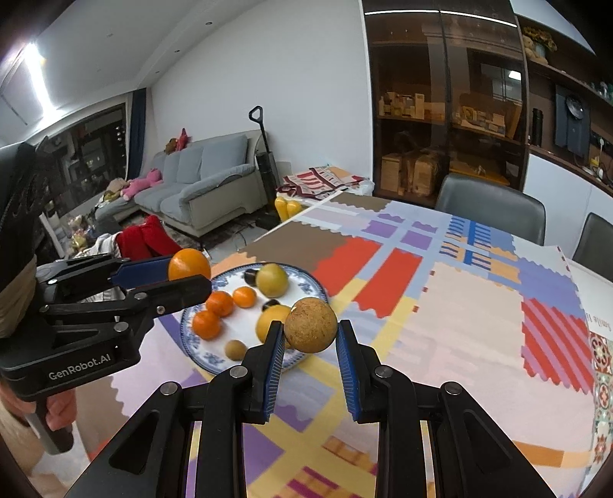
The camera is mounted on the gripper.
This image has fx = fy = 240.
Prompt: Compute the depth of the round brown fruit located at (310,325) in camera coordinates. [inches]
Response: 4.3 in

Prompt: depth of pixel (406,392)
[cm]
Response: 6.6 cm

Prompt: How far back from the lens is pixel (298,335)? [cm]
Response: 11.0 cm

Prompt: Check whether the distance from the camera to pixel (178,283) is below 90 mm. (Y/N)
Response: N

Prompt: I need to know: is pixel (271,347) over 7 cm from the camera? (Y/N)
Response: Y

